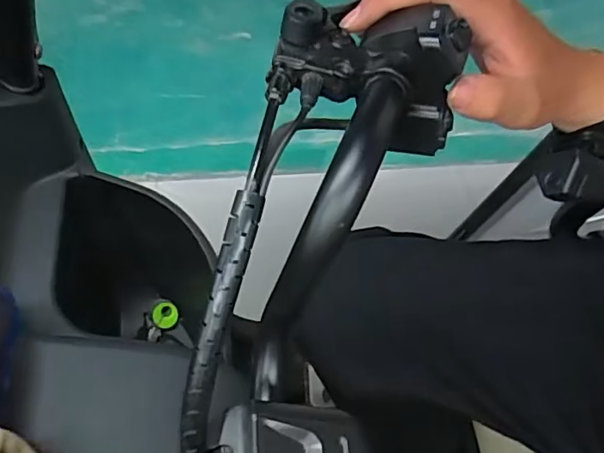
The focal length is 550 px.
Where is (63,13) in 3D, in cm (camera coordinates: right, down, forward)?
(-68.0, -60.9, 155.5)

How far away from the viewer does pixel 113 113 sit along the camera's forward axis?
4.911ft

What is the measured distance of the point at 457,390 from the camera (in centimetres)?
50.9

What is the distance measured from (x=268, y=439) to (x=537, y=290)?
0.31 meters

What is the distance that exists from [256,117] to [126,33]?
460 millimetres

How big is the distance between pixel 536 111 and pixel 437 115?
53mm

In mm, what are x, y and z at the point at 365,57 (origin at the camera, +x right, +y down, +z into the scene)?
(33, -88, 289)

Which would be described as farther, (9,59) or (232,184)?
(232,184)

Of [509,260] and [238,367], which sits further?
[509,260]

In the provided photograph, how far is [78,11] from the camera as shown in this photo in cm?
158.5

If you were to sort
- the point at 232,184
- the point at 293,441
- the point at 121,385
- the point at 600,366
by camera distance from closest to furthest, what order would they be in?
1. the point at 293,441
2. the point at 121,385
3. the point at 600,366
4. the point at 232,184

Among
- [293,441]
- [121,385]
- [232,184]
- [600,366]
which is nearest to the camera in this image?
[293,441]

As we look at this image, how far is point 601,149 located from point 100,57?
1.46m

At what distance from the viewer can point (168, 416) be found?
1.298 ft

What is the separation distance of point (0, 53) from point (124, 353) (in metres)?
0.24

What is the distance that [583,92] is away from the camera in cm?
33.6

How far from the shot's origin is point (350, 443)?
11.84 inches

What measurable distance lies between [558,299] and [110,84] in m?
1.36

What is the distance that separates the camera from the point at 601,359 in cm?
46.9

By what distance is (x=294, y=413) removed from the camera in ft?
0.98

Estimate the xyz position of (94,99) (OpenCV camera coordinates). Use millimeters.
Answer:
(-567, -346, 1493)

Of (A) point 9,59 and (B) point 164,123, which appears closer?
(A) point 9,59

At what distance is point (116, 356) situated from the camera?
0.41 metres
